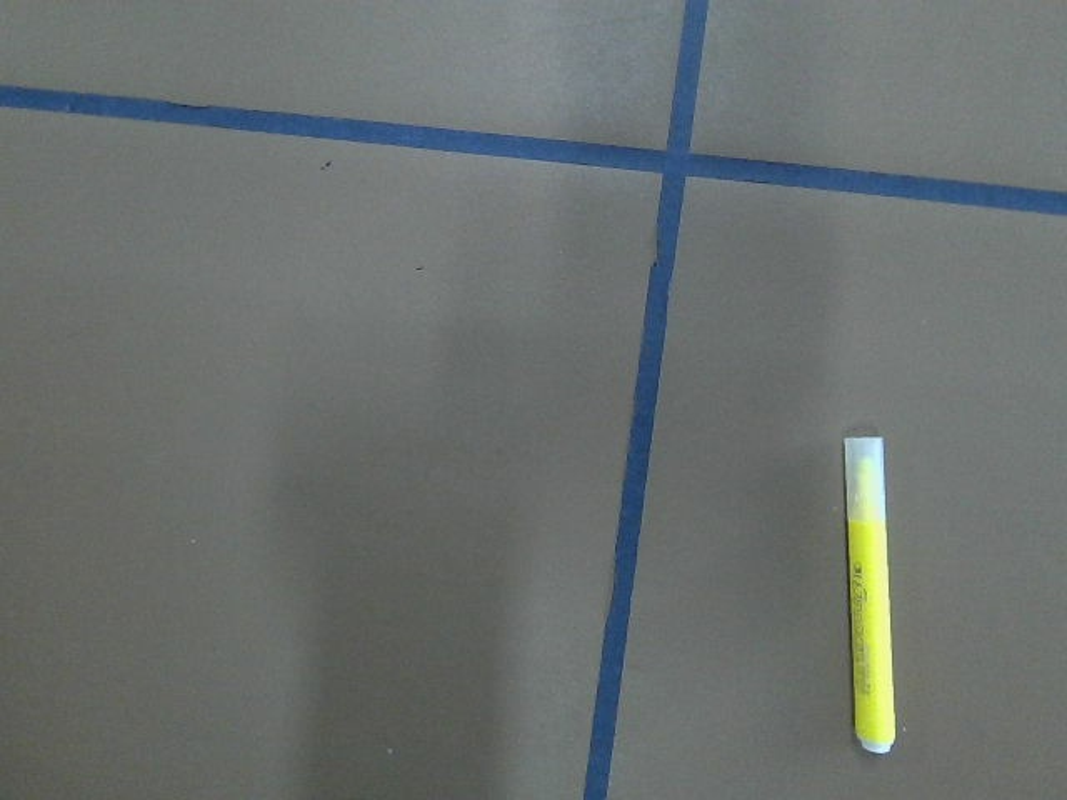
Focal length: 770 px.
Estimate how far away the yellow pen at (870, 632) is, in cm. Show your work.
Physical size ≈ 13.5 cm
Opposite edges: (862, 437), (876, 751)
Size in pixels = √((876 − 862)² + (751 − 437)²) = 314 px
Distance from the camera = focal length × physical size / size in pixels = 770 × 13.5 / 314 = 33.1 cm
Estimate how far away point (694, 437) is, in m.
0.34
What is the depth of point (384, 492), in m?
0.35
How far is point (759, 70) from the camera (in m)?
0.35
